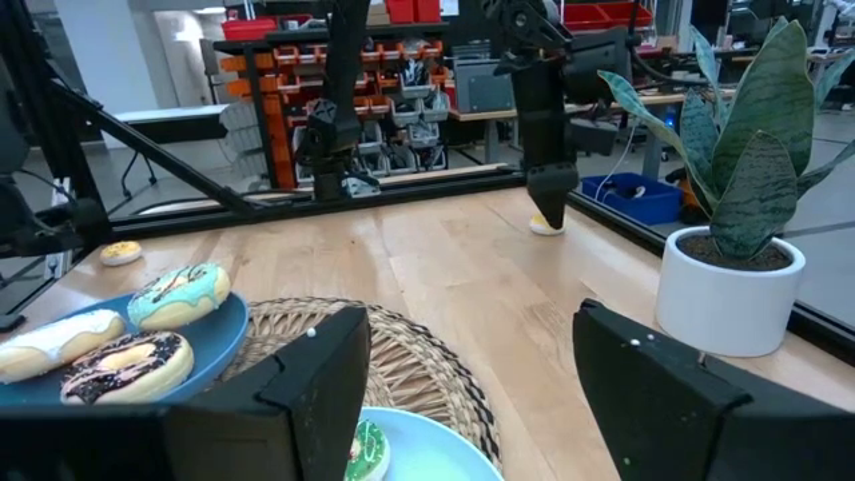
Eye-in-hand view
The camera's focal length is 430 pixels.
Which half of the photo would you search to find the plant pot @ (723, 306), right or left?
right
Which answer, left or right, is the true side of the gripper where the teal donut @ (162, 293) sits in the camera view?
left
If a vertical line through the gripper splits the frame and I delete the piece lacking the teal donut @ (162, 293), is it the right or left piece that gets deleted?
right
